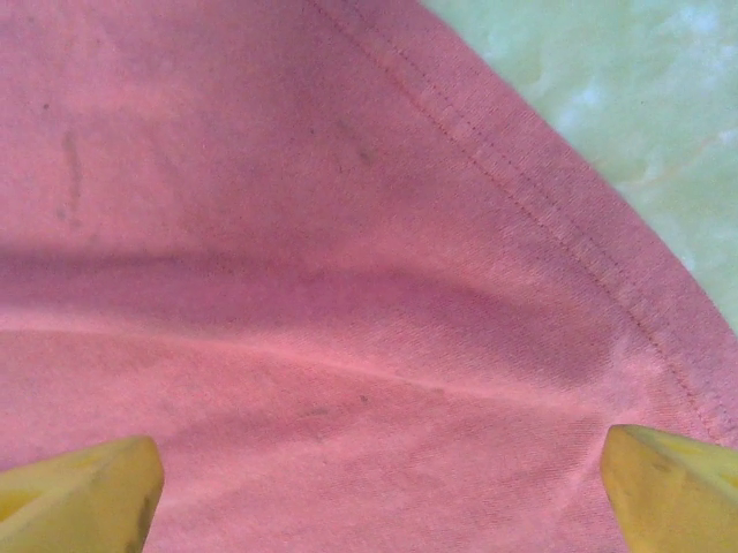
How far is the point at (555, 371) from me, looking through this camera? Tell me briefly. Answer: About 125 mm from the camera.
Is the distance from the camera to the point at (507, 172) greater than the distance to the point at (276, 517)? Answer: no
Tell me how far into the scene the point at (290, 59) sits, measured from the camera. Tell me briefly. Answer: Around 127 mm.
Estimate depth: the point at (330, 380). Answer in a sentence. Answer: I'd say 138 mm.
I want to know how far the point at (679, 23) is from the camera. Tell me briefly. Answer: 108 mm from the camera.
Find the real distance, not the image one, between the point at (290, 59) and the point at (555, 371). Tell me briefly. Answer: Somewhere around 116 mm.
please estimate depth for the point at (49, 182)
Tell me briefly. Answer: Close to 147 mm.
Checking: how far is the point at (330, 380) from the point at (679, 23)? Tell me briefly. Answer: Best guess: 132 mm.
